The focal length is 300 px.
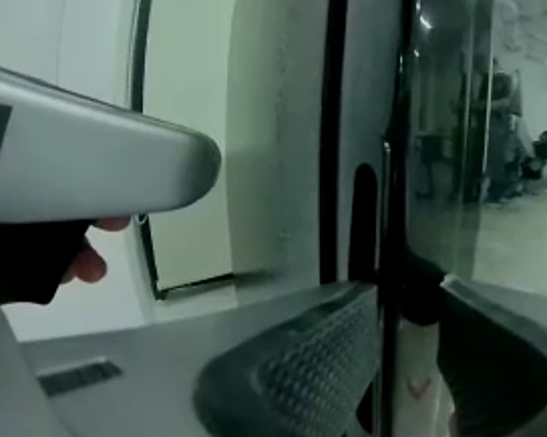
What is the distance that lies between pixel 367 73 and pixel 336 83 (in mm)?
15

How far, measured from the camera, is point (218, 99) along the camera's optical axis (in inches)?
27.41

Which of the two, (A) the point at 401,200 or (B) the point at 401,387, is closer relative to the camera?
(A) the point at 401,200

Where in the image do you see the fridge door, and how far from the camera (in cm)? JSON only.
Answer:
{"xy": [425, 93], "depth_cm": 7.9}

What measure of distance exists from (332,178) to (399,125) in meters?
0.035

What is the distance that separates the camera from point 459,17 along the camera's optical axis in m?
0.071

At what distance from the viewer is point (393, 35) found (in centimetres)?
7.6

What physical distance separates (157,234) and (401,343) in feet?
2.322

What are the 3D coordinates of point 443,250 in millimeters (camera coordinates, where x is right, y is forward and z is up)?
(56, 97, -14)

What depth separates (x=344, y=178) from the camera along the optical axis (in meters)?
0.106

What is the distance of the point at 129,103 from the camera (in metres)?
0.627

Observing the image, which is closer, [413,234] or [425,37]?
[425,37]

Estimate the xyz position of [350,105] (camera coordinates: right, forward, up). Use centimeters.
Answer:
(2.5, 9.8, 3.8)

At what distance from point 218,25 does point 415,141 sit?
0.706m

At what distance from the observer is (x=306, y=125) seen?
0.125 m

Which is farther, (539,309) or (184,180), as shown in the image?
(184,180)

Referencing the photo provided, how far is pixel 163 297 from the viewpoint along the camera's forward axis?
85.2cm

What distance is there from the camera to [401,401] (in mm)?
119
